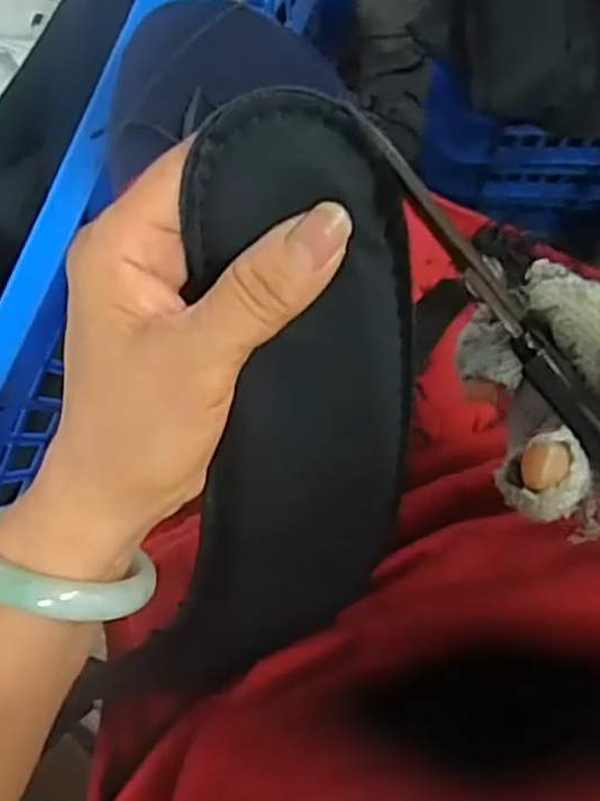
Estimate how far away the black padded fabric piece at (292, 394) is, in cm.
26.4
